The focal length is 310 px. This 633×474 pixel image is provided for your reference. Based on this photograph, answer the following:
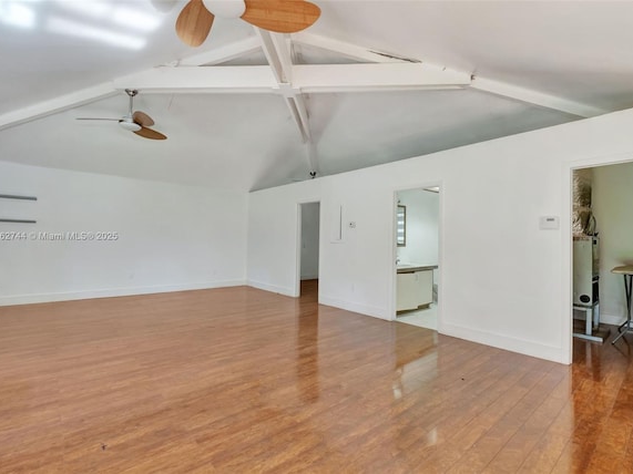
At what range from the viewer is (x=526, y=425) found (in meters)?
2.08

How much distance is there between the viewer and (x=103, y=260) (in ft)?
22.4

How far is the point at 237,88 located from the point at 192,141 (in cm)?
240

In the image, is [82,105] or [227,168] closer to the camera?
[82,105]

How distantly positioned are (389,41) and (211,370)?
12.4 ft

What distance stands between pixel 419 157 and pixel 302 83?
6.43 ft

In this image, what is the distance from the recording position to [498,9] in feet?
7.42

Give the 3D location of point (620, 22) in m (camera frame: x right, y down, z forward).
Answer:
(2.14, -1.51, 2.11)

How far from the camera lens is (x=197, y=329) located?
4479 millimetres

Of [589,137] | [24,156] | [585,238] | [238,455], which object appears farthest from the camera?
[24,156]

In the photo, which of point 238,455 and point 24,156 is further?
point 24,156

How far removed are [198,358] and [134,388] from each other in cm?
72

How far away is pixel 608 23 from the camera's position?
84.5 inches

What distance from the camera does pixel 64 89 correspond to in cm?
420

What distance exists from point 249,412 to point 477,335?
2.94 m

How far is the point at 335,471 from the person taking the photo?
170 cm

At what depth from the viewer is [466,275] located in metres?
4.00

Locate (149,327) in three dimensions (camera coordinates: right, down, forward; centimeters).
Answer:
(-240, 130, 462)

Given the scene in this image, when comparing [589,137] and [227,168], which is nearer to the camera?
[589,137]

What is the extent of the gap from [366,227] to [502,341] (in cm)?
261

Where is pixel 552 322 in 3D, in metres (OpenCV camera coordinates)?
(2.53, 0.92, 3.24)

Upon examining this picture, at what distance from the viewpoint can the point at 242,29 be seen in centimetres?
349

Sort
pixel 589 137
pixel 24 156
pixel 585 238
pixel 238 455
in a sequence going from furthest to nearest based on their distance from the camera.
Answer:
pixel 24 156, pixel 585 238, pixel 589 137, pixel 238 455
